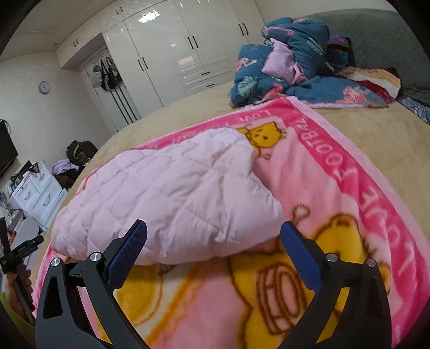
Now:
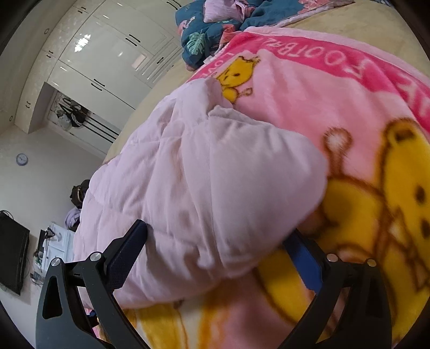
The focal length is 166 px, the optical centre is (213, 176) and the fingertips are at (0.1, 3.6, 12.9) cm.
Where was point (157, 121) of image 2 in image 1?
[211, 156]
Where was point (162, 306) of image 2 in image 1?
[146, 271]
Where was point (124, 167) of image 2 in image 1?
[181, 172]
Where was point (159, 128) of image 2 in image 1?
[211, 160]
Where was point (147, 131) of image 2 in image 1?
[202, 157]
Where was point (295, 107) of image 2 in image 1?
[289, 183]
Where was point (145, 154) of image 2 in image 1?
[198, 172]
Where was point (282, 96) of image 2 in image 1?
[286, 172]
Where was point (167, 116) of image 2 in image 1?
[218, 156]
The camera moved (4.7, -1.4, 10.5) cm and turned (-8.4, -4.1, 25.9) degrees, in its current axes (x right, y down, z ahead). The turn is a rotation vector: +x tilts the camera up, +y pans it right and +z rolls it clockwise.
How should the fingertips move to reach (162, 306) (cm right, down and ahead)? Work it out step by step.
Match in image 1: (146, 271)
Lens distortion: too large to triangulate
Depth by eye ≈ 16.2 cm
Right of the camera ≈ -6.9 cm
Down from the camera ≈ 17.4 cm
From the fingertips = (right, down, depth) - fingertips = (-6.9, 17.4, 16.2) - (0.1, 3.6, 12.9) = (-7.0, 13.8, 3.3) cm
Between the fingers? no
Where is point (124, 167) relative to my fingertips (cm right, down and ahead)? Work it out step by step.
Match in image 1: (181, 172)
Lens distortion: too large to triangulate
Depth by eye ≈ 14.3 cm
Right of the camera ≈ -8.6 cm
Down from the camera ≈ -0.8 cm
From the fingertips = (right, down, depth) - fingertips = (-8.6, -0.8, 14.3) - (0.1, 3.6, 12.9) = (-8.7, -4.4, 1.4) cm
Between the fingers? no
